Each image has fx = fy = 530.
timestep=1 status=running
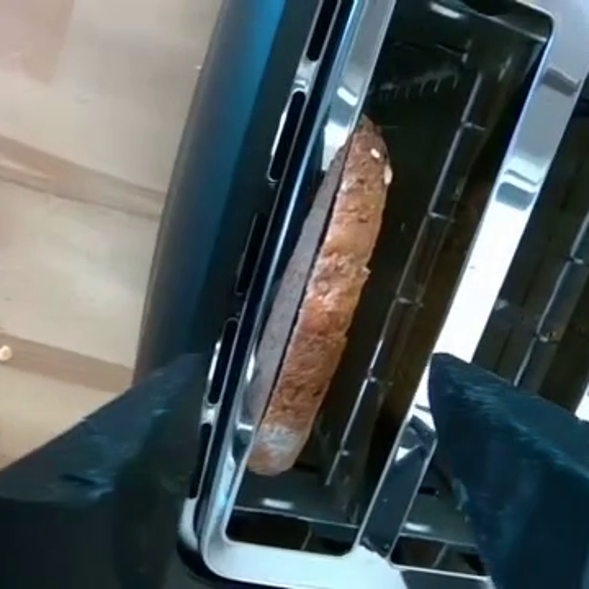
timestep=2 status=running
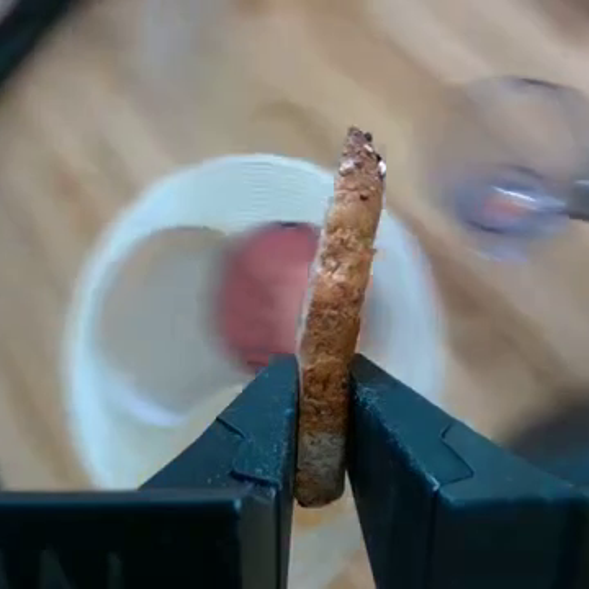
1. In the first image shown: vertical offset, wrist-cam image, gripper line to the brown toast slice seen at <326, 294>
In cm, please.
up: 1.9 centimeters
